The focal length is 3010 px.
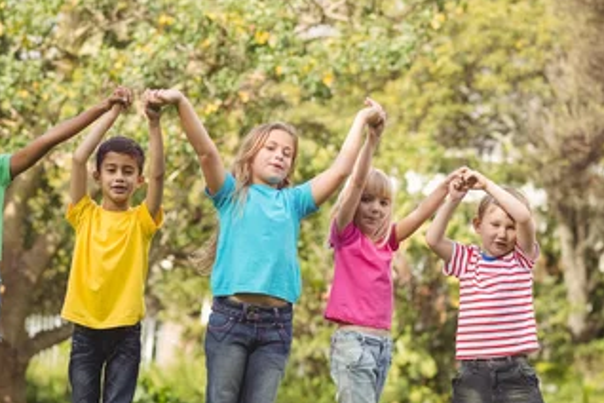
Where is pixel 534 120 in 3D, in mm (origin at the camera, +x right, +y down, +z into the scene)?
(3904, -1355, 50510)

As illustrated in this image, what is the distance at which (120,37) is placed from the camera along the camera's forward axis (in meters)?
26.7

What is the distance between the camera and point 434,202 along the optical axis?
14322 millimetres

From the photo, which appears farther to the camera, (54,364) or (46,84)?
(54,364)

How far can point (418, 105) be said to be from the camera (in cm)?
5507

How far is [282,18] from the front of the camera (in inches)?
988

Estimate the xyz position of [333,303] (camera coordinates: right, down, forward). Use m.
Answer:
(0.15, 0.47, 14.04)

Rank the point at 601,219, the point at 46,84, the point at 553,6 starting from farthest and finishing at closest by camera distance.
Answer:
1. the point at 601,219
2. the point at 553,6
3. the point at 46,84

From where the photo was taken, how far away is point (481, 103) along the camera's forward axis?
5562 cm

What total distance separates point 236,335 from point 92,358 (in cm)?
66

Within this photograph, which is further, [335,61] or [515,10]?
[515,10]

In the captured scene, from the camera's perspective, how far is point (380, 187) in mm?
14264

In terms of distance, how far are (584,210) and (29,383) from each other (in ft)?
58.1

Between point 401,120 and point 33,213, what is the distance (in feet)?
84.1

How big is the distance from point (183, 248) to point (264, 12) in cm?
470

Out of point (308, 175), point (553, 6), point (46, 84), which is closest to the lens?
point (46, 84)

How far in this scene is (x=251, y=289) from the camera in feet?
41.1

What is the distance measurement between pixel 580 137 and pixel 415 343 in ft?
15.4

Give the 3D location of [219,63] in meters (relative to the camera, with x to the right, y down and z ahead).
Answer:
(-0.71, -1.18, 25.72)

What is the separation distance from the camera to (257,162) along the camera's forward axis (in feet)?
42.6

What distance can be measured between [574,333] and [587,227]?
7.55 feet

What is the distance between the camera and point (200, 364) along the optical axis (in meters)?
39.5

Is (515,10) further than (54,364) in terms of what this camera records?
Yes
